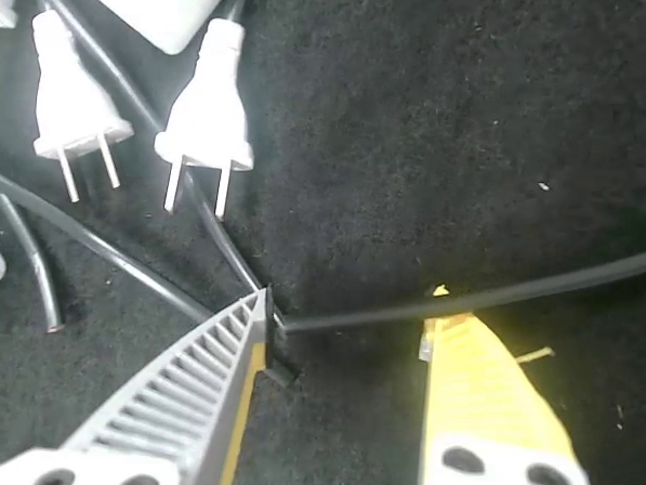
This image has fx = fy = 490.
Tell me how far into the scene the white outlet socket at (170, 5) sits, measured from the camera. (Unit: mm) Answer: About 119 mm.
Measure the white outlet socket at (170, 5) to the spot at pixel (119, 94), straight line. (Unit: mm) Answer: About 31 mm.
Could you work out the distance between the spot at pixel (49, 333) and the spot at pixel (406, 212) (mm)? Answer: About 112 mm.
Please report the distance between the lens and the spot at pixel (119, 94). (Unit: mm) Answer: About 137 mm.
